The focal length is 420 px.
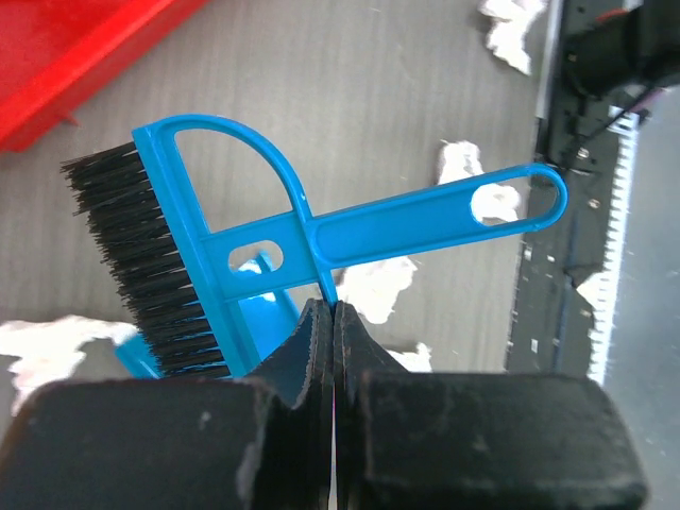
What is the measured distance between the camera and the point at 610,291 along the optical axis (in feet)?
1.450

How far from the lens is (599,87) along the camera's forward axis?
0.382 m

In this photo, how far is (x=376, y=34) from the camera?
0.350 meters

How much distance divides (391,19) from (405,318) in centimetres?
25.8

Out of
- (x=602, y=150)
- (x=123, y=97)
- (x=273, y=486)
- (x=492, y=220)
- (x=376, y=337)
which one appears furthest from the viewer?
(x=602, y=150)

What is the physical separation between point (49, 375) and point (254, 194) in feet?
0.615

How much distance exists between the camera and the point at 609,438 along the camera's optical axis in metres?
0.032

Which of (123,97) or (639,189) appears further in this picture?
(639,189)

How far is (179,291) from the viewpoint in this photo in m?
0.150

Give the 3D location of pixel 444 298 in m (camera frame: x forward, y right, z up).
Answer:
(0.383, 0.095, -0.037)

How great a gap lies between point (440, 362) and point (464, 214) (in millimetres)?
290

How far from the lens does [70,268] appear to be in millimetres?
291

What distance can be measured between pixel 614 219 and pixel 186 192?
451 millimetres

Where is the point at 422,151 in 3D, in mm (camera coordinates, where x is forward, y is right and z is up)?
(368, 72, 94)

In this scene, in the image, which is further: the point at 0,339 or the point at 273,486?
the point at 0,339

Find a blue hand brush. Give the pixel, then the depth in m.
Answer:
(319, 228), 0.138 m

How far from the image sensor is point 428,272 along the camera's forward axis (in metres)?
0.377

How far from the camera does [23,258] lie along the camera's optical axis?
11.11 inches

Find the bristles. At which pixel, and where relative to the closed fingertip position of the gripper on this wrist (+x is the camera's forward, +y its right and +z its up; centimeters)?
[132,266], offset (0.2, -7.3, 1.5)
